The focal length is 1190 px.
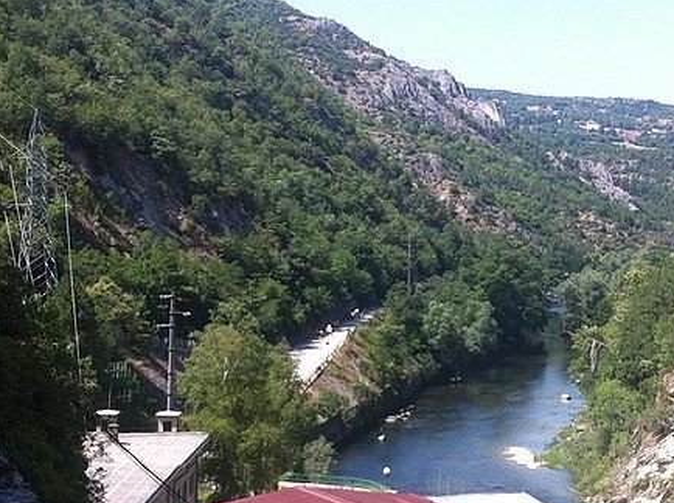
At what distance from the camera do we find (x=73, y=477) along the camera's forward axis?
1122cm

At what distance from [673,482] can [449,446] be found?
1075 cm

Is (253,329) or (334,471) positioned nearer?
(334,471)

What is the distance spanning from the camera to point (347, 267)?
67721 mm

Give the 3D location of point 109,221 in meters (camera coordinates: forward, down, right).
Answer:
(53.00, -1.19, -9.61)

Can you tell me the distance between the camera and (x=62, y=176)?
167ft

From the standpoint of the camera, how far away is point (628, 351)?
159ft

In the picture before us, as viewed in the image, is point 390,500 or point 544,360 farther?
point 544,360

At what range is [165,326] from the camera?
43437mm

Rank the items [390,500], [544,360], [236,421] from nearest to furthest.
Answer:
[390,500], [236,421], [544,360]

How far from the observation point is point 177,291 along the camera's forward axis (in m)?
48.1

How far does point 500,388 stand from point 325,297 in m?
10.4

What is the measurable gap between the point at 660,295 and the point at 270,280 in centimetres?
1900

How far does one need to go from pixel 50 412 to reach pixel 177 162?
50390mm

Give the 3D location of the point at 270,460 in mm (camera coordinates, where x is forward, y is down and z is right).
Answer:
(32642, 5726, -1796)

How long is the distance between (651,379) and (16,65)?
29550mm

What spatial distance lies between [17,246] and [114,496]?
2027cm

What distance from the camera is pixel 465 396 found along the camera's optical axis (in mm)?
58933

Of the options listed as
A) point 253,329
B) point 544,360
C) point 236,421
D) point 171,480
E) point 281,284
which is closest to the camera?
point 171,480

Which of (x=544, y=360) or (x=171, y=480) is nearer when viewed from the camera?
(x=171, y=480)

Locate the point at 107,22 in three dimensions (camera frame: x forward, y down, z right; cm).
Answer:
(7438, -1337, -1330)

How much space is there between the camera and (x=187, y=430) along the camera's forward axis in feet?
114

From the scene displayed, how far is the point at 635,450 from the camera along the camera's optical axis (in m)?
41.8
